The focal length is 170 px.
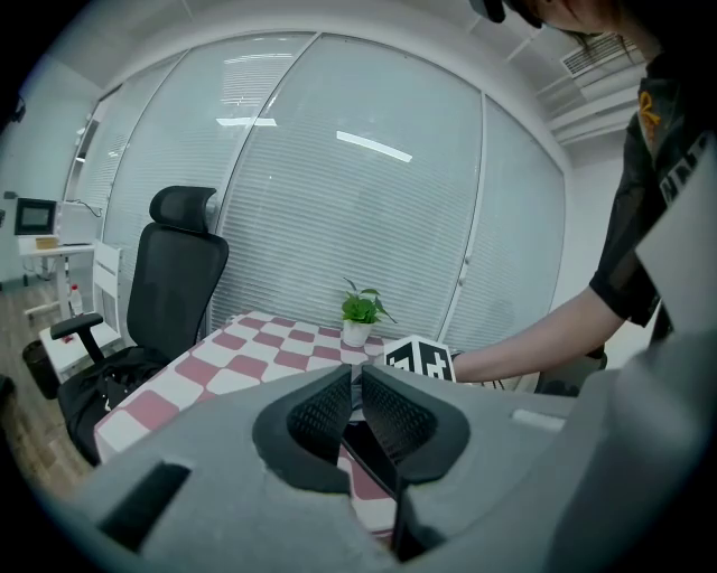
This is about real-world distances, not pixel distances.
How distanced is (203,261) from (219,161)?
1.511 feet

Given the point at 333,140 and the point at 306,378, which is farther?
the point at 333,140

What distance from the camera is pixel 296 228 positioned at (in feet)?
2.042

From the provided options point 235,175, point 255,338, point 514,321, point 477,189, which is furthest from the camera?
point 514,321

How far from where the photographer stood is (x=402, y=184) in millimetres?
648

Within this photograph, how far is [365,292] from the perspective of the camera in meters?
0.608

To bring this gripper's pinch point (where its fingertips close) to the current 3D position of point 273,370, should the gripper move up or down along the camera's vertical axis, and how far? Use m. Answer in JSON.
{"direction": "down", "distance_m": 0.146}

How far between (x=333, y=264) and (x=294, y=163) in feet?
1.481

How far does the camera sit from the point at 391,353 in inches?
8.24

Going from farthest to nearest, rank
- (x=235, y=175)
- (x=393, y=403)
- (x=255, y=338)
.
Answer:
(x=235, y=175)
(x=255, y=338)
(x=393, y=403)

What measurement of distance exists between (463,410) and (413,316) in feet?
2.392

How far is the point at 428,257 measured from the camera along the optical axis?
2.332 ft

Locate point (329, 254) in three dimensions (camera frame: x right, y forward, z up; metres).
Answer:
(-0.112, 0.654, 0.118)

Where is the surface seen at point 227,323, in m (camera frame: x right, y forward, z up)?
(-0.413, 0.452, -0.126)

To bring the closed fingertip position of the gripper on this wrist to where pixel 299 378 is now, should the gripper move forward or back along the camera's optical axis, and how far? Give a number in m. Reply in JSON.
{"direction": "back", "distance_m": 0.026}

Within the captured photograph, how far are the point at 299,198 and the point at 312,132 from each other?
0.313m

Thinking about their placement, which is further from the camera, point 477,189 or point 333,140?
point 477,189

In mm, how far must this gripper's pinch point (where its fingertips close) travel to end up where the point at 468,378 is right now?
206

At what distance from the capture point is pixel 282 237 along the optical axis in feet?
2.035

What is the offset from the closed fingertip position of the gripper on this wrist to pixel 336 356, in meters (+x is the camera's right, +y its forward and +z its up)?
(-0.073, 0.368, -0.161)

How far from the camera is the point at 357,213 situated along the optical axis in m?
0.645

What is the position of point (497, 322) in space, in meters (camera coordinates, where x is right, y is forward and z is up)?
(0.830, 0.827, -0.229)

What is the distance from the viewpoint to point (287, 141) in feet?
1.824

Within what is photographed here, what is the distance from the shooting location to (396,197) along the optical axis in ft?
2.143

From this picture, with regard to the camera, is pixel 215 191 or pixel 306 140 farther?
pixel 306 140

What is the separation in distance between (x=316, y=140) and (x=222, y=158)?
42.0 cm

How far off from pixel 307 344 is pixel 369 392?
45.3cm
